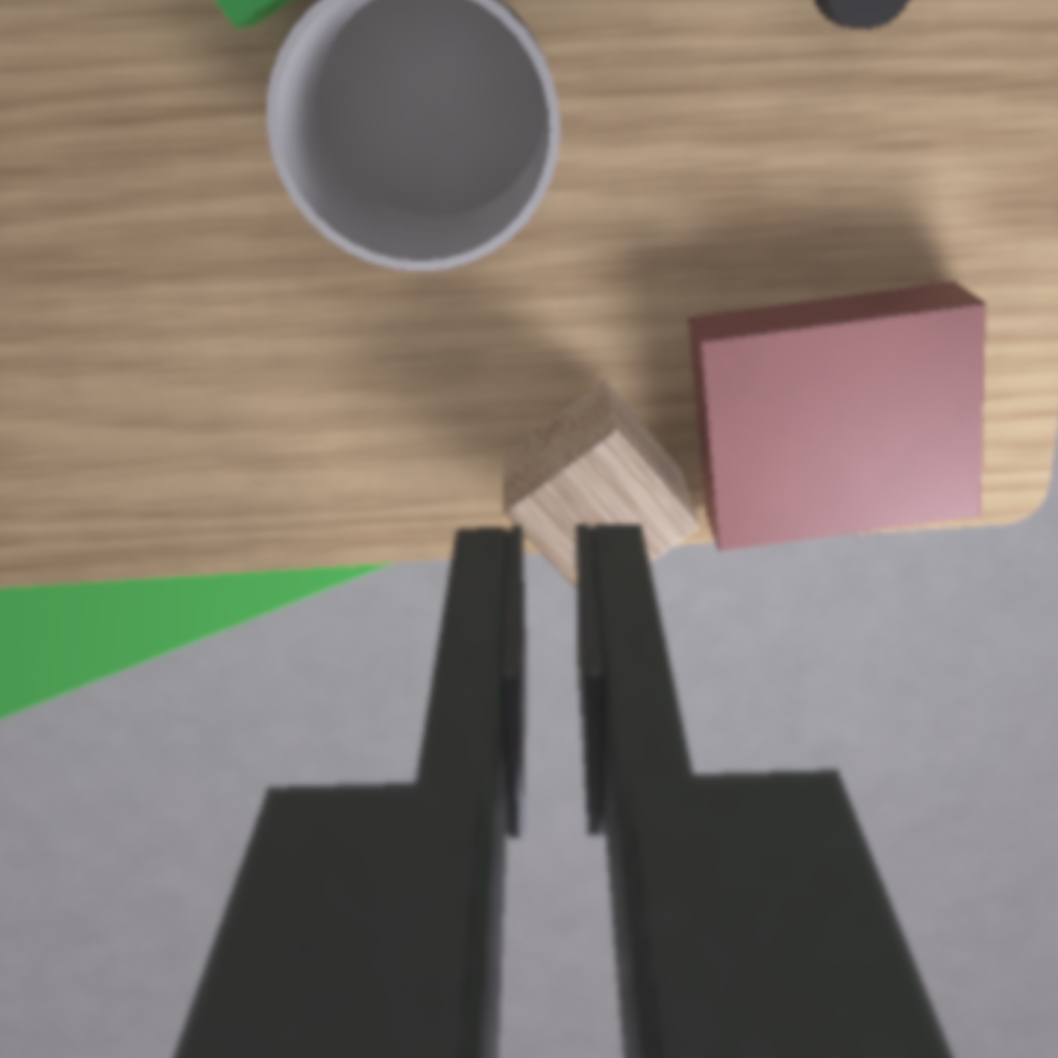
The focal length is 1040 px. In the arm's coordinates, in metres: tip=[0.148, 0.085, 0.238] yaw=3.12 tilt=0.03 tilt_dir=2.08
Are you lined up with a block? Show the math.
Block: at (595, 480)
Where the gripper would land: (532, 199)
Gap right in the image ≈ 0.021 m
Gap up in the image ≈ -0.095 m
Image right, in the arm's axes = (cos(yaw), sin(yaw)) = (cos(3.12), sin(3.12)) = (-1.000, 0.022)
Image up, in the arm's axes = (-sin(yaw), cos(yaw)) = (-0.022, -1.000)
Move = gap right * image right + gap up * image up = 0.021 * (-1.000, 0.022) + (-0.095) * (-0.022, -1.000) = (-0.019, 0.095) m
Target = tip + move = (0.148, 0.085) + (-0.019, 0.095) = (0.129, 0.180) m
Length of the move = sqrt((-0.019)^2 + 0.095^2) = 0.097 m
Lined up (within 0.02 m)? 0.097 >= 0.02, so no
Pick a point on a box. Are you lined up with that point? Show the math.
Box: at (841, 412)
Where the gripper would land: (532, 199)
Gap right in the image ≈ 0.119 m
Gap up in the image ≈ -0.078 m
Image right, in the arm's axes = (cos(yaw), sin(yaw)) = (cos(3.12), sin(3.12)) = (-1.000, 0.022)
Image up, in the arm's axes = (-sin(yaw), cos(yaw)) = (-0.022, -1.000)
Move = gap right * image right + gap up * image up = 0.119 * (-1.000, 0.022) + (-0.078) * (-0.022, -1.000) = (-0.117, 0.081) m
Target = tip + move = (0.148, 0.085) + (-0.117, 0.081) = (0.031, 0.166) m
Length of the move = sqrt((-0.117)^2 + 0.081^2) = 0.142 m
Lined up (within 0.02 m)? 0.142 >= 0.02, so no
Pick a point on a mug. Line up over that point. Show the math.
Mug: at (412, 104)
Where the gripper would land: (532, 199)
Gap right in the image ≈ -0.043 m
Gap up in the image ≈ 0.037 m
Image right, in the arm's axes = (cos(yaw), sin(yaw)) = (cos(3.12), sin(3.12)) = (-1.000, 0.022)
Image up, in the arm's axes = (-sin(yaw), cos(yaw)) = (-0.022, -1.000)
Move = gap right * image right + gap up * image up = -0.043 * (-1.000, 0.022) + 0.037 * (-0.022, -1.000) = (0.042, -0.038) m
Target = tip + move = (0.148, 0.085) + (0.042, -0.038) = (0.190, 0.047) m
Length of the move = sqrt(0.042^2 + (-0.038)^2) = 0.057 m
Already lined up (within 0.02 m)? 0.057 >= 0.02, so no
